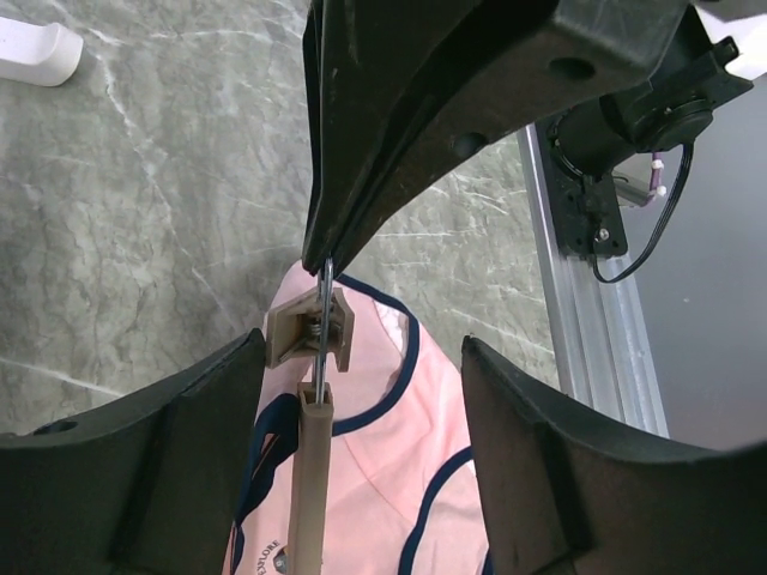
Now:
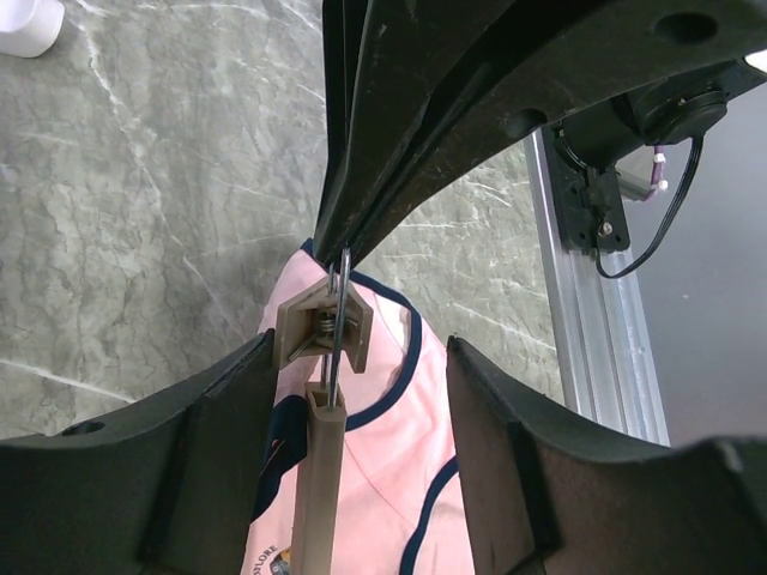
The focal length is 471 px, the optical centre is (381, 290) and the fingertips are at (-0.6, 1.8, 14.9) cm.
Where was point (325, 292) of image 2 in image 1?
[314, 298]
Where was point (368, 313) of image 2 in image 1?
[350, 317]
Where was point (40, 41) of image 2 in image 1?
[61, 71]
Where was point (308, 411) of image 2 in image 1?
[299, 408]
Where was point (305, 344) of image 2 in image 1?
[295, 346]
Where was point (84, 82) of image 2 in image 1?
[101, 107]
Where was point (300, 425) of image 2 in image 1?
[292, 422]
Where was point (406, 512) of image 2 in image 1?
[405, 510]
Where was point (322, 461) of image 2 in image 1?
[312, 455]
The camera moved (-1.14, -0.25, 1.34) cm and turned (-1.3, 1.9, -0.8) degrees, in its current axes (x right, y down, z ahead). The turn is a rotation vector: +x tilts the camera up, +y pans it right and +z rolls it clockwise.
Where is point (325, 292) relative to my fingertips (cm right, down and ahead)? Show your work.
In image 1: (314, 298)
Lens distortion: small
Corrected for the turn = (314, 298) rotated by (1.3, -1.9, 0.8) degrees = (298, 286)
Disparity in x = 298 − 325 = -27 px
Pixels from centre = 298 − 381 = -83 px
Depth = (focal length × move right − pixels from centre × move ahead) ÷ disparity = (471 × (-1.14) − (-83) × 1.34) ÷ (-27) = (-536.94 − (-111.22)) ÷ (-27) = -425.72 ÷ (-27) = 15.8 cm
Right of the camera = (x − centre x) × depth ÷ focal length = (325 − 381) × 15.8 ÷ 471 = -1.9 cm
Down from the camera = (y − centre y) × depth ÷ focal length = (292 − 290) × 15.8 ÷ 471 = 0.1 cm
Offset = (right, down, depth) − fingertips = (-1.9, 0.1, 15.8) − (-0.6, 1.8, 14.9) = (-1.3, -1.7, 0.9) cm
Would the fingertips close on that exact spot? no
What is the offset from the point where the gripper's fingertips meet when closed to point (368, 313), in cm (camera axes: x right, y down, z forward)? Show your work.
In image 1: (350, 317)
Lens distortion: small
Corrected for the turn = (350, 317) rotated by (1.3, -1.9, 0.8) degrees = (334, 306)
Disparity in x = 334 − 368 = -34 px
Pixels from centre = 334 − 381 = -47 px
Depth = (focal length × move right − pixels from centre × move ahead) ÷ disparity = (471 × (-1.14) − (-47) × 1.34) ÷ (-34) = (-536.94 − (-62.98)) ÷ (-34) = -473.96 ÷ (-34) = 13.9 cm
Right of the camera = (x − centre x) × depth ÷ focal length = (368 − 381) × 13.9 ÷ 471 = -0.4 cm
Down from the camera = (y − centre y) × depth ÷ focal length = (313 − 290) × 13.9 ÷ 471 = 0.7 cm
Offset = (right, down, depth) − fingertips = (-0.4, 0.7, 13.9) − (-0.6, 1.8, 14.9) = (0.2, -1.1, -1.0) cm
Would the fingertips close on that exact spot? maybe
